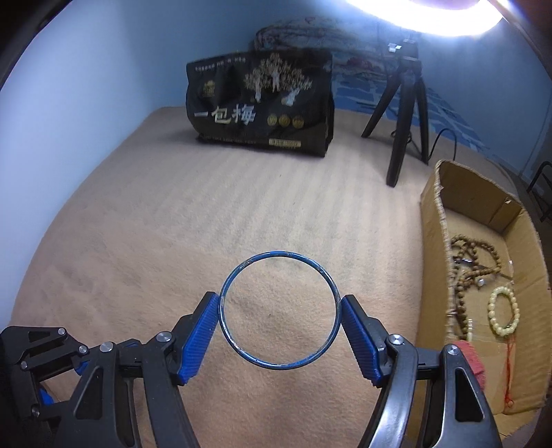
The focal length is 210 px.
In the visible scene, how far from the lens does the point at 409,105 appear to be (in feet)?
0.60

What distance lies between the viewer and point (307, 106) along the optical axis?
0.23 meters

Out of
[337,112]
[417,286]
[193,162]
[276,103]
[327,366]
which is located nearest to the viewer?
[327,366]

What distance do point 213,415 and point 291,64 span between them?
36.7 cm

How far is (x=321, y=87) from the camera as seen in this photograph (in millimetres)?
209

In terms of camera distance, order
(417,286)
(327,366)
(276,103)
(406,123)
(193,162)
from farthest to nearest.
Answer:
(193,162) > (276,103) > (406,123) > (417,286) > (327,366)

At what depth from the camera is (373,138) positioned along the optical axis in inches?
12.31

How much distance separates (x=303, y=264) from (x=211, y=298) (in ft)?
0.32

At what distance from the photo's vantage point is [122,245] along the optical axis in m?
0.21

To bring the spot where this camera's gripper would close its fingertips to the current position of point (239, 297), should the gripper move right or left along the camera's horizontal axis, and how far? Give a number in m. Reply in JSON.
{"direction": "left", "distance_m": 0.033}

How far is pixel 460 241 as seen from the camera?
16.4cm

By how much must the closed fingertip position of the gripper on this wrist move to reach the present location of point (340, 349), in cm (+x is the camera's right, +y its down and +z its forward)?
(4.5, 4.4, 0.7)

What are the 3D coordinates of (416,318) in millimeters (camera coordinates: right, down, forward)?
(116, 66, 141)

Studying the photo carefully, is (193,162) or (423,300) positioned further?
(193,162)

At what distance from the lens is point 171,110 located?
17.88 inches

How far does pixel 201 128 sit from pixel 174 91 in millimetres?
392

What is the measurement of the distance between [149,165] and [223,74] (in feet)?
0.64

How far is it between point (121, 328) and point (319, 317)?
0.18 m

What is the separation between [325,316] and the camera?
0.502ft

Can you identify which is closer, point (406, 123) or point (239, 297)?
point (239, 297)

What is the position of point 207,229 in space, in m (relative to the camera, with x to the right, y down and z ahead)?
(-0.073, -0.010, 0.212)

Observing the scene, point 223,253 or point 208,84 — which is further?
point 208,84

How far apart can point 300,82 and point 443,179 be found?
21.0 centimetres

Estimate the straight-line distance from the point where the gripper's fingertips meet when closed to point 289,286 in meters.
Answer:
0.04

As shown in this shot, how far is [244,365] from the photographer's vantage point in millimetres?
134

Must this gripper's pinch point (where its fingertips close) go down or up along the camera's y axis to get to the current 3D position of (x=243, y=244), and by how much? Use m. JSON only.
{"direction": "up", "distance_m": 0.031}

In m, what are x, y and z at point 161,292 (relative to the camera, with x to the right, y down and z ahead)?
(-0.108, 0.050, 0.172)
